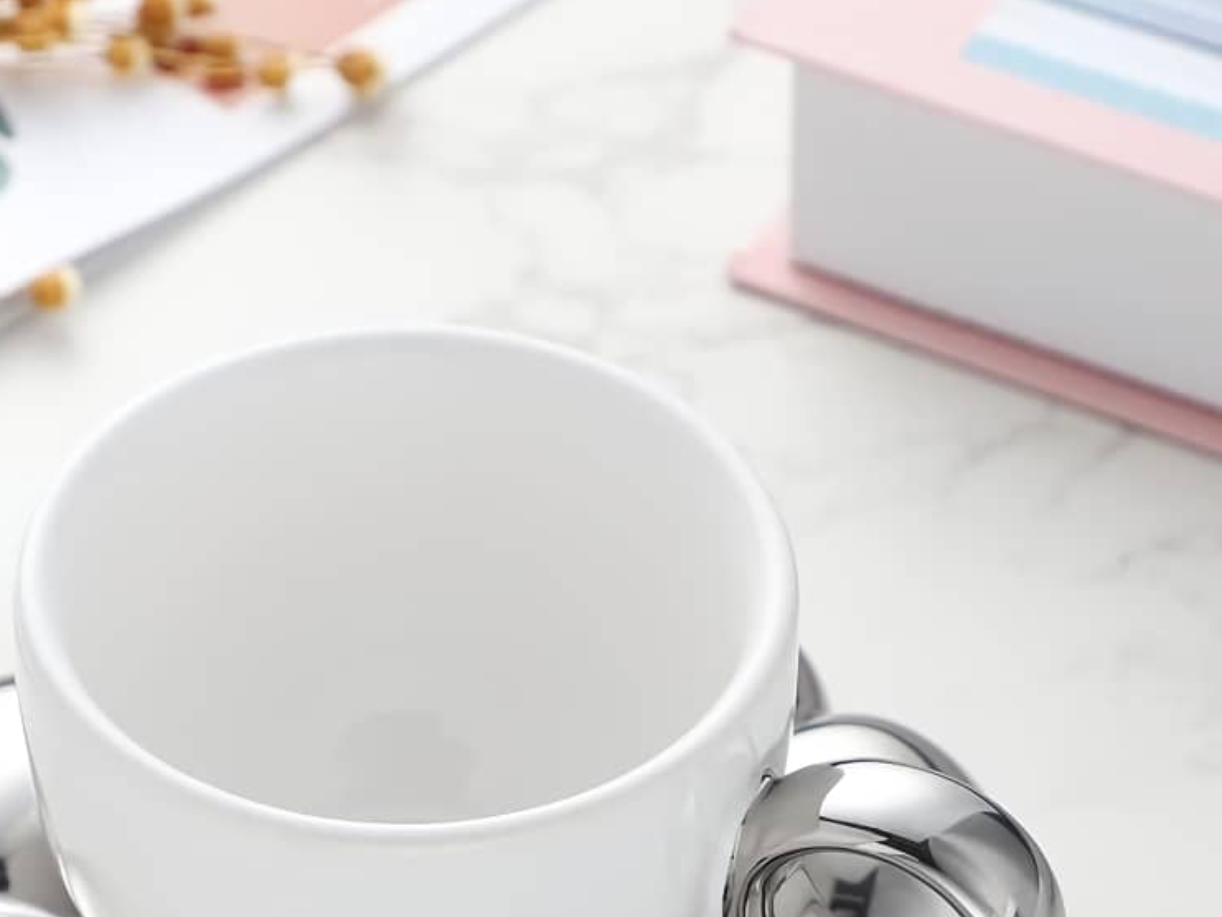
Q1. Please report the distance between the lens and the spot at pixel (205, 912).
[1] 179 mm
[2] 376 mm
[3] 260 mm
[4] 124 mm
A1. [2]

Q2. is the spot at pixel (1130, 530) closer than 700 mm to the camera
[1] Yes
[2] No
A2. [1]

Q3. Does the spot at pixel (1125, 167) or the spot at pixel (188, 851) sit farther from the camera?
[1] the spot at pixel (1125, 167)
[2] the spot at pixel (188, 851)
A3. [1]

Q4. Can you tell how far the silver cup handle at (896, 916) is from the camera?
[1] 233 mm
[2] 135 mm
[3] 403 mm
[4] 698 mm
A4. [3]

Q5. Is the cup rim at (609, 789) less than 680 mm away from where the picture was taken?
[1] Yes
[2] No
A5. [1]

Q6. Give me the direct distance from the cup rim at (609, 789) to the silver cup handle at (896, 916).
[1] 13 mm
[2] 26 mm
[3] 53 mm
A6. [3]

